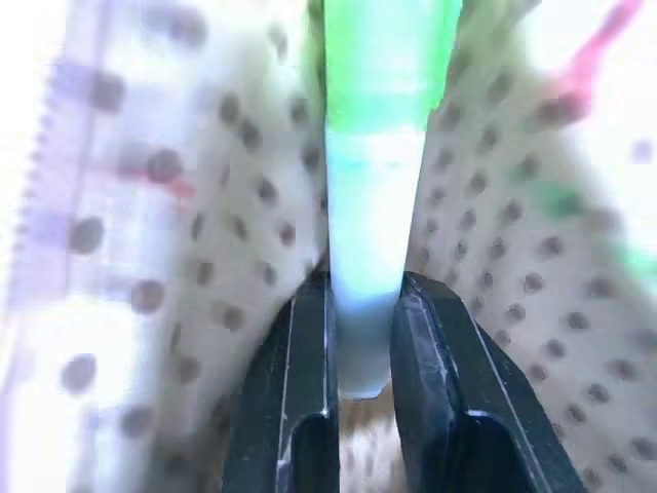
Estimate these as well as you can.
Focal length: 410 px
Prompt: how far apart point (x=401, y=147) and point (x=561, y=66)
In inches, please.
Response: 1.0 in

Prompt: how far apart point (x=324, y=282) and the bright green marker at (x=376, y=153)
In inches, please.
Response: 1.2 in

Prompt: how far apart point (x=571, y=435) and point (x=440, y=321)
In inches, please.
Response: 1.6 in

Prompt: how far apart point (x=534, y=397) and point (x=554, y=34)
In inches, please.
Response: 2.2 in

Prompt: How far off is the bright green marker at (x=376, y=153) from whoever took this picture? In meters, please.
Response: 0.066 m

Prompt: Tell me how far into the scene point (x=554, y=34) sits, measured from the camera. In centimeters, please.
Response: 6.2 cm

